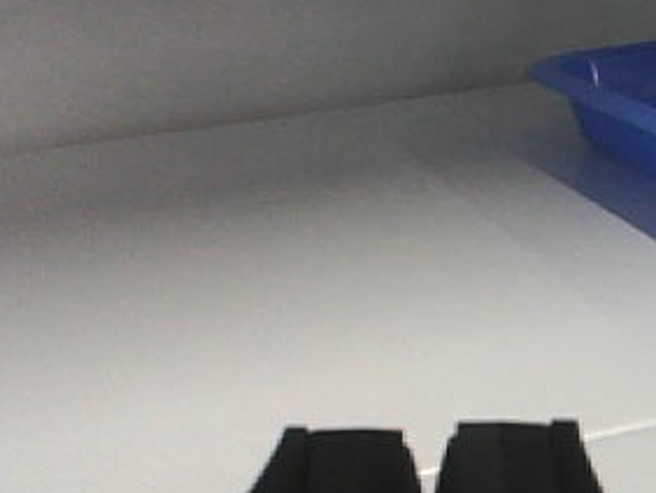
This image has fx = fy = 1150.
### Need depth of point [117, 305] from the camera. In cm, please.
34.0cm

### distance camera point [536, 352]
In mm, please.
273mm

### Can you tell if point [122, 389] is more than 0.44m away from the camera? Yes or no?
no

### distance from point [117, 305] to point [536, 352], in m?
0.129m

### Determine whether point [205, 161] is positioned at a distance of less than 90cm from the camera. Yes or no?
yes

